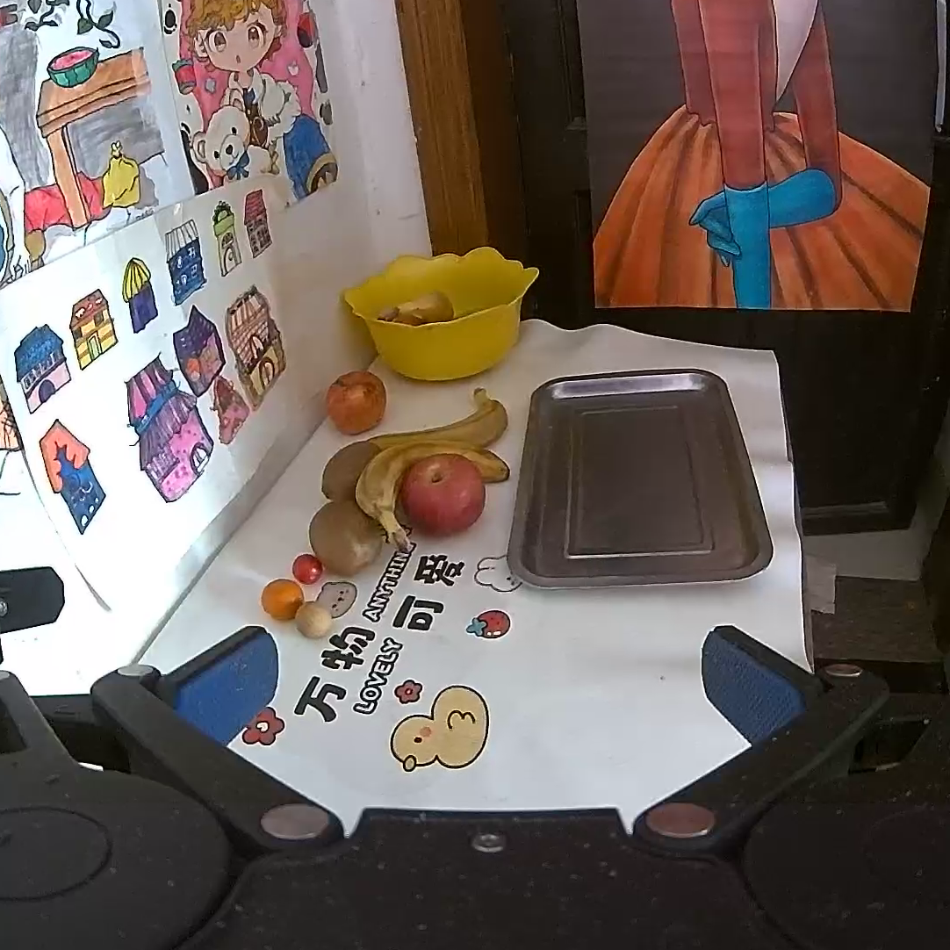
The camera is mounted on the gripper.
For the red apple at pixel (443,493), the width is 6.7 centimeters.
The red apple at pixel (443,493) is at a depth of 51.1 centimeters.
